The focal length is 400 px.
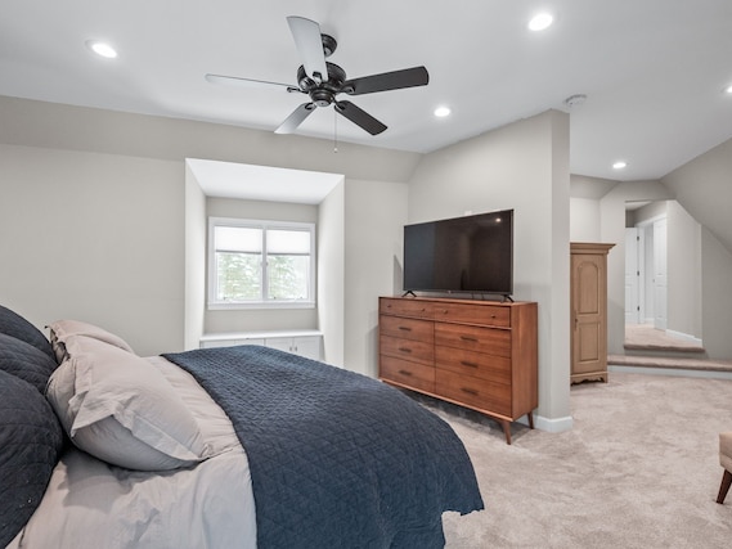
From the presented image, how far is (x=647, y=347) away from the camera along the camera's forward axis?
526 centimetres

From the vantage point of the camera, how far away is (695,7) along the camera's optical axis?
204 centimetres

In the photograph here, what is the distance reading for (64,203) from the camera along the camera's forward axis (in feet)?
11.2

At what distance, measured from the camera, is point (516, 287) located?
3.51m

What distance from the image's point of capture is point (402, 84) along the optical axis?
7.04 feet

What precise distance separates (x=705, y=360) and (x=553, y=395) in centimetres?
336

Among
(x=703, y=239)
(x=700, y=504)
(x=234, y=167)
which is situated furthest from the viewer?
(x=703, y=239)

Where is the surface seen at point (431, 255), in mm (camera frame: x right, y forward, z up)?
(654, 3946, 192)

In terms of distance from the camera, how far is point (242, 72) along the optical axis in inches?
110

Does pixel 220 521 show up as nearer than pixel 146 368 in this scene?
Yes

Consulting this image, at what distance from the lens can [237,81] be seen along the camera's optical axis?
2297 mm

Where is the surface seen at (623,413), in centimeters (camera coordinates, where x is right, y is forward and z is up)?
(235, 358, -127)

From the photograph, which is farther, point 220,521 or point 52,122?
point 52,122

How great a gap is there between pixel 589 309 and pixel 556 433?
1.96 meters

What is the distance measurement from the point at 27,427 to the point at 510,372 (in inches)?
109

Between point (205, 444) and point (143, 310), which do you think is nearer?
point (205, 444)

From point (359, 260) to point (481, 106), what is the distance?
6.65 ft

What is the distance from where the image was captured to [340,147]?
4.14 metres

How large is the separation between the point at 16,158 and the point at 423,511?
3961 millimetres

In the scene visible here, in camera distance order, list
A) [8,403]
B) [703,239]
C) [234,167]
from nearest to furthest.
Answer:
[8,403], [234,167], [703,239]

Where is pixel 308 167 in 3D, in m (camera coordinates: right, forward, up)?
(-0.59, 4.12, 1.10)

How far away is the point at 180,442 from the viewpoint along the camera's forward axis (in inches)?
46.1

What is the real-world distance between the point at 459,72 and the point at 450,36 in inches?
17.0
